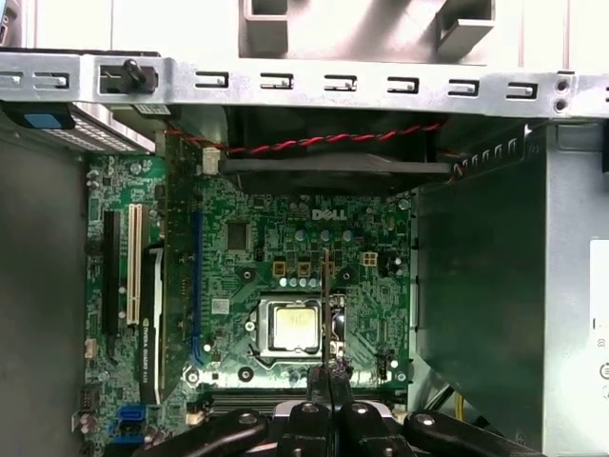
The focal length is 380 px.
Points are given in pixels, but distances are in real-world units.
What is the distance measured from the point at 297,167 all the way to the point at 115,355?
0.736 ft

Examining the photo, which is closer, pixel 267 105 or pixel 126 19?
pixel 267 105

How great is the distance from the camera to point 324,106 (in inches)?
5.12

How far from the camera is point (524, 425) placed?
0.159 metres

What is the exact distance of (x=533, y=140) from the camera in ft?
0.515

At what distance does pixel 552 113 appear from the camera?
0.136m

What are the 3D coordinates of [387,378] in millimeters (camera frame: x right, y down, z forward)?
(65, 110, 287)

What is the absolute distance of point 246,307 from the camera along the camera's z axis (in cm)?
28.4

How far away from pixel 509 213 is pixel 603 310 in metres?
0.053

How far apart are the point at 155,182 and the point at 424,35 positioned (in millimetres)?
242

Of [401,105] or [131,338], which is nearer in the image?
[401,105]

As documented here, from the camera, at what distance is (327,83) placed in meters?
0.130

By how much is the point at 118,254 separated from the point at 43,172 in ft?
0.241

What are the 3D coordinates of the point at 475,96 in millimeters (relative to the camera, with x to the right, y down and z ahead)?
(61, -49, 133)

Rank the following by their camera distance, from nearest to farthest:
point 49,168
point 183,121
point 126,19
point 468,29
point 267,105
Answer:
point 267,105 → point 183,121 → point 49,168 → point 468,29 → point 126,19

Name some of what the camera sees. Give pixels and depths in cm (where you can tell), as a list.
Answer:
- ram (326, 296)
- board (247, 247): 28.3 cm

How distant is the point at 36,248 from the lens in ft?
0.739

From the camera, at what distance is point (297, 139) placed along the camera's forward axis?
0.146m
